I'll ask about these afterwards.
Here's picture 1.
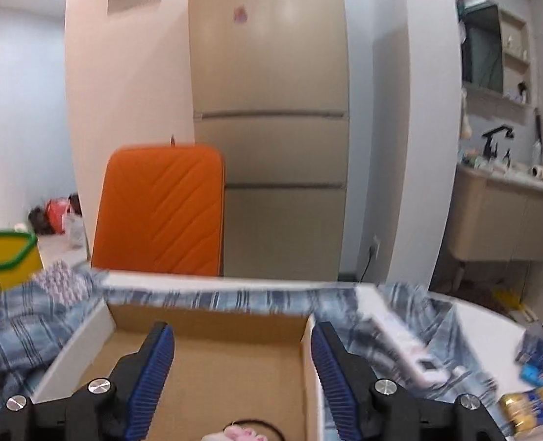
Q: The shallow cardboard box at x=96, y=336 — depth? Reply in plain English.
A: 27.8cm from the camera.
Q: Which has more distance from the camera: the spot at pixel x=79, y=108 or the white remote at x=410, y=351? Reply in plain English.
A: That's the spot at pixel x=79, y=108.
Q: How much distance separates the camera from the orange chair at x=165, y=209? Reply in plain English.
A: That's 61.4cm.
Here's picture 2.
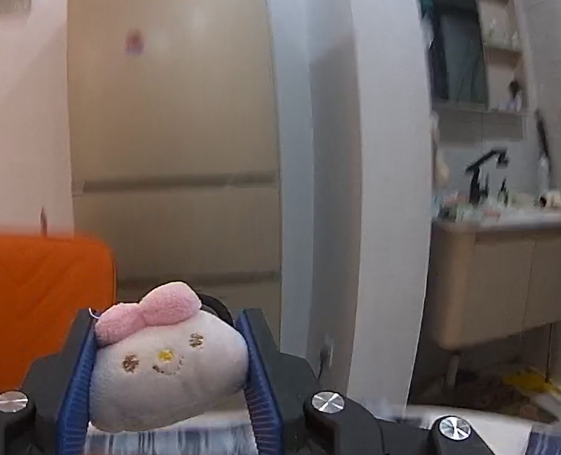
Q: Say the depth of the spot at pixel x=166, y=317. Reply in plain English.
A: The spot at pixel x=166, y=317 sits about 10.2cm away.
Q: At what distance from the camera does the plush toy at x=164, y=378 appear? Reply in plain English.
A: 9.3cm or so.
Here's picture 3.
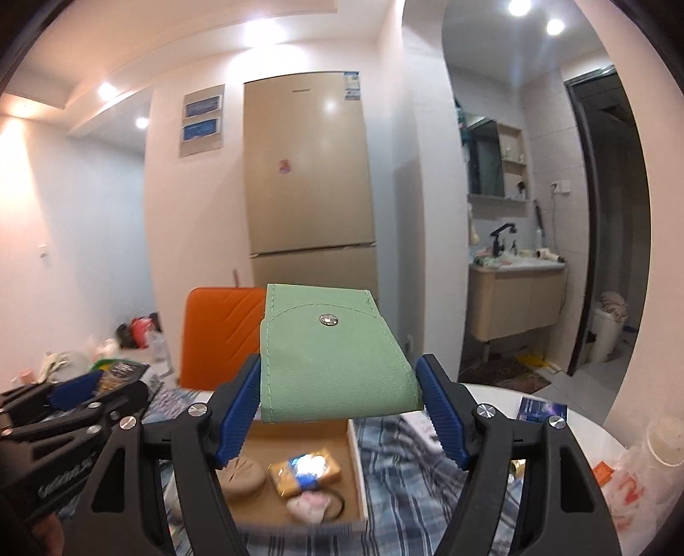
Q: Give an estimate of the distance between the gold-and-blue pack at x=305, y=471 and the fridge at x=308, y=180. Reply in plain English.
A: They're about 98.3cm apart.
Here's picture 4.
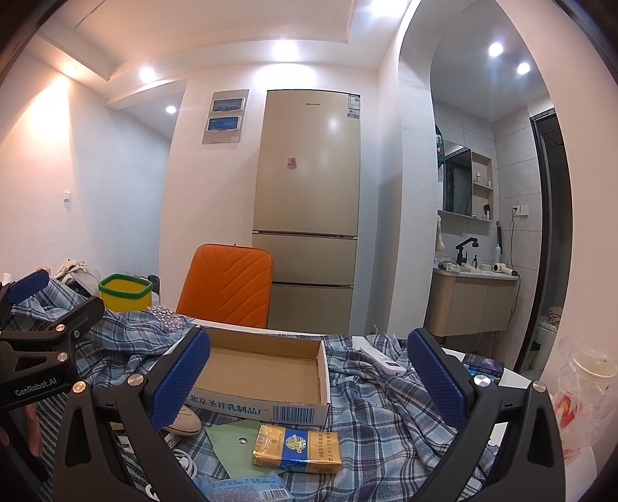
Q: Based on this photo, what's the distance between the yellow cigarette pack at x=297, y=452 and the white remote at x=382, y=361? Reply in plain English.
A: Around 23.3cm, point to point.
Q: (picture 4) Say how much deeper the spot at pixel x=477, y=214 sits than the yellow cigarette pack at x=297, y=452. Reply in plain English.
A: Just about 143.6cm.
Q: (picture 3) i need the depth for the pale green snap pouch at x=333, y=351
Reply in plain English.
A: 12.4cm or so.
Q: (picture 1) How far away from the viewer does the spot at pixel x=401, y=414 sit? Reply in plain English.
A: Close to 5.9cm.
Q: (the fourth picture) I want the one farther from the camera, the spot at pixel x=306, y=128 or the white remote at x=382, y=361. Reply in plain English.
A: I think the spot at pixel x=306, y=128.
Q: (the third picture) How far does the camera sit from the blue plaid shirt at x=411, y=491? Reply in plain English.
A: Depth: 24.4cm.
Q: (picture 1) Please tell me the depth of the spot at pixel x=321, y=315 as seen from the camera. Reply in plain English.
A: The depth is 36.6cm.
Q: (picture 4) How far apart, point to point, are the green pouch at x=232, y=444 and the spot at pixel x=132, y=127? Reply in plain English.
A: Approximately 351.0cm.
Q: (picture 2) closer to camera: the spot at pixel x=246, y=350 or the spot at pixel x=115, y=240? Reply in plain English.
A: That would be the spot at pixel x=246, y=350.
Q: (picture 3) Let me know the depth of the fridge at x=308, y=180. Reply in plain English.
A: The fridge at x=308, y=180 sits about 99.0cm away.
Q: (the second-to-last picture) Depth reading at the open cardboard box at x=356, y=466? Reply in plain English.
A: The camera is 27.4cm from the open cardboard box at x=356, y=466.
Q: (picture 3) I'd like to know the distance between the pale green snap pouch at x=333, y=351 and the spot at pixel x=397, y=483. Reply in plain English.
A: Approximately 26.6cm.
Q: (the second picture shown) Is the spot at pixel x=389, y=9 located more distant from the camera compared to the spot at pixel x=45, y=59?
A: No.
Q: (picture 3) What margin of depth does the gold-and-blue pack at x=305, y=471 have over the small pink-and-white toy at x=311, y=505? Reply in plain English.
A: The gold-and-blue pack at x=305, y=471 sits 5.8cm further back.
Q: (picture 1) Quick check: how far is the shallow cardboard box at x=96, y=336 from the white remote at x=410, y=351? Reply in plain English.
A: approx 34.1cm
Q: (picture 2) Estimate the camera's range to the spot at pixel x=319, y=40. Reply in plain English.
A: It's 142.0cm away.
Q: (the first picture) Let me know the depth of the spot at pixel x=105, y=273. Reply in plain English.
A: 44.3cm or so.
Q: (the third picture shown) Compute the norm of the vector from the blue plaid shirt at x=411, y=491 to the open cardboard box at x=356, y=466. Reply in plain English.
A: Just about 7.8cm.
